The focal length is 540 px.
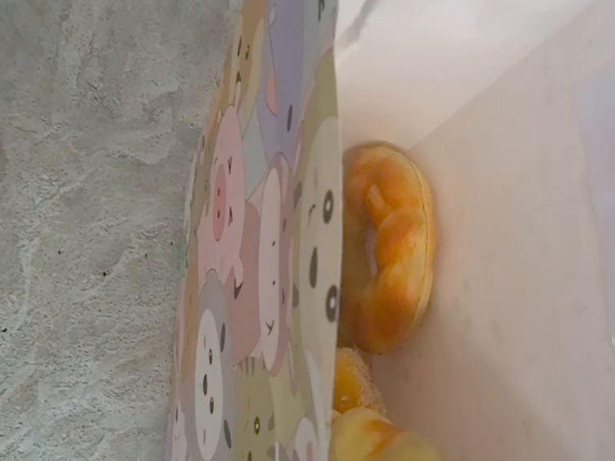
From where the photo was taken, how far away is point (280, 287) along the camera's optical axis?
141mm

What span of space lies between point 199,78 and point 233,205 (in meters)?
0.211

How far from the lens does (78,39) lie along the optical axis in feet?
1.161

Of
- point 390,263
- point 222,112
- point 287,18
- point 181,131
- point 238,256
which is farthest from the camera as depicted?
point 181,131

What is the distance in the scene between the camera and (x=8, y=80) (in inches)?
13.13

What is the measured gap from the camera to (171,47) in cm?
37.4

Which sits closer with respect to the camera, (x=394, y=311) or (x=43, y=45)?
(x=394, y=311)

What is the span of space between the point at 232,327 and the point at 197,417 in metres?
0.061

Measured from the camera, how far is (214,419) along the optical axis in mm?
199

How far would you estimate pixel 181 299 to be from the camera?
0.293 metres

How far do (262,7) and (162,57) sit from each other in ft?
0.753

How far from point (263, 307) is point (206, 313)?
0.237 ft

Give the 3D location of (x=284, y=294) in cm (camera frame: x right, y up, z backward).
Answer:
(-0.5, -1.5, -13.6)

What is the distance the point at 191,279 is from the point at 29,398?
120 mm

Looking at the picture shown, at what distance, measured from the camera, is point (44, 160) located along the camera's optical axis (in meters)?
0.331

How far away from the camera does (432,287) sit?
11.87 inches

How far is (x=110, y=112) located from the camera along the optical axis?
351 millimetres

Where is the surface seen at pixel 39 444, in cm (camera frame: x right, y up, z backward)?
(-14.1, -10.6, -29.9)

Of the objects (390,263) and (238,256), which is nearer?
(238,256)

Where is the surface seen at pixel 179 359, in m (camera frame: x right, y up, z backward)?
(-0.065, -0.063, -0.288)

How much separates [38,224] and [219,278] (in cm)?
16.9

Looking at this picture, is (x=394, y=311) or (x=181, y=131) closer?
(x=394, y=311)

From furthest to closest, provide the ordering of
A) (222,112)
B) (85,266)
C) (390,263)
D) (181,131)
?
(181,131), (85,266), (390,263), (222,112)
